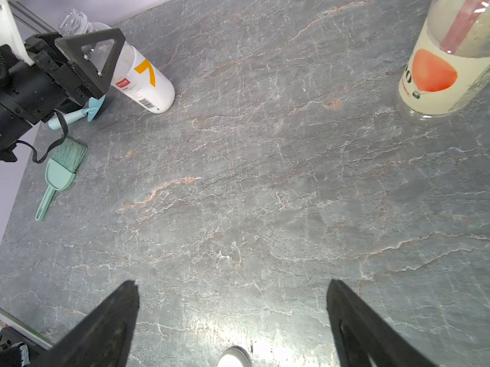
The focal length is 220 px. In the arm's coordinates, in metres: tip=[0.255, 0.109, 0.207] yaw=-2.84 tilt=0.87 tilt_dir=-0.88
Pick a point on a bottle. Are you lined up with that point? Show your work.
Bottle: at (485, 15)
Spot straight below the gripper: (300, 266)
Error right in the image ≈ 0.147 m
Error up in the image ≈ 0.148 m
Image right, in the arm's axes = (cos(yaw), sin(yaw)) = (cos(-2.84), sin(-2.84)) = (-0.955, -0.297)
Image up, in the arm's axes = (-sin(yaw), cos(yaw)) = (0.297, -0.955)
Move = error right * image right + error up * image up = 0.147 * (-0.955, -0.297) + 0.148 * (0.297, -0.955) = (-0.096, -0.185) m
Target = tip + move = (0.255, 0.109) + (-0.096, -0.185) = (0.159, -0.076) m
Length of the move = sqrt((-0.096)^2 + (-0.185)^2) = 0.208 m
Lined up (within 0.02 m)? 0.208 >= 0.02, so no
